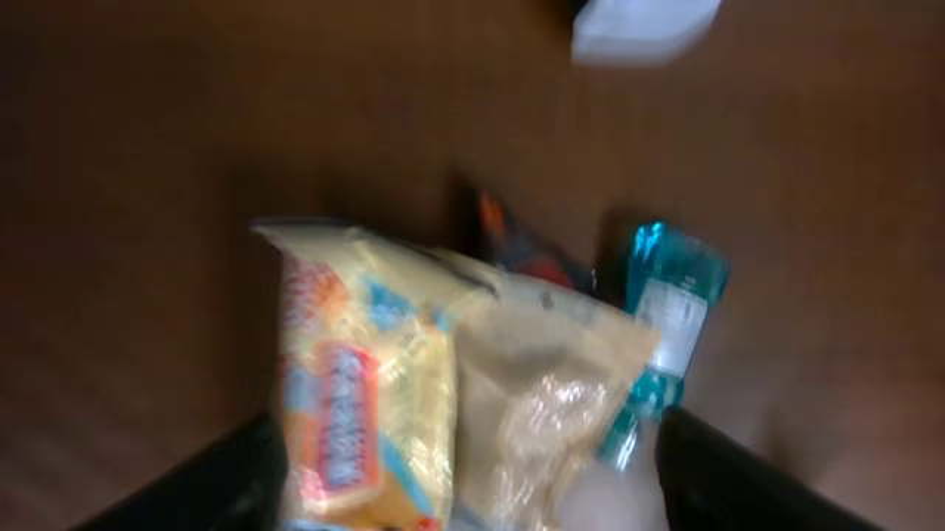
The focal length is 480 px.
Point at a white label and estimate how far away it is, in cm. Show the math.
Pixel: (671, 310)
Endpoints: (653, 364), (679, 287)
Apparent span = √((679 - 653)² + (364 - 287)²) = 81 px
Real span ≈ 5.9 cm
Depth = focal length × real span / apparent span = 480 × 5.9 / 81 = 35.0 cm
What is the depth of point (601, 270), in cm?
37.0
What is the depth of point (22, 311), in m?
0.274
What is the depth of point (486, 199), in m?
0.338
